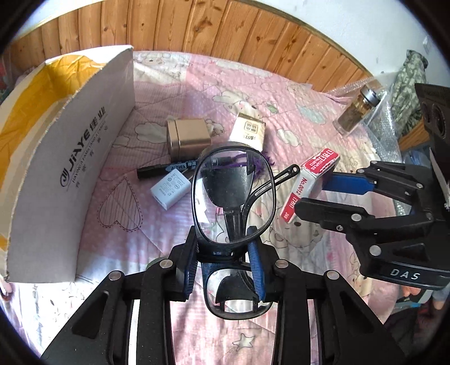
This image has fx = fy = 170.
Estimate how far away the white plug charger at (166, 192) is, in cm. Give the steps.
Real span ≈ 4.5 cm
Edge pixels: (156, 201), (185, 177)
Span in pixels = √((185 - 156)² + (201 - 177)²) = 38 px
Depth = focal length × real span / span in pixels = 170 × 4.5 / 38 = 20.1 cm
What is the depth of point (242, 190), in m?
0.104
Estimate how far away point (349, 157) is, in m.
0.388
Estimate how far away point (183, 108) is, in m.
0.292
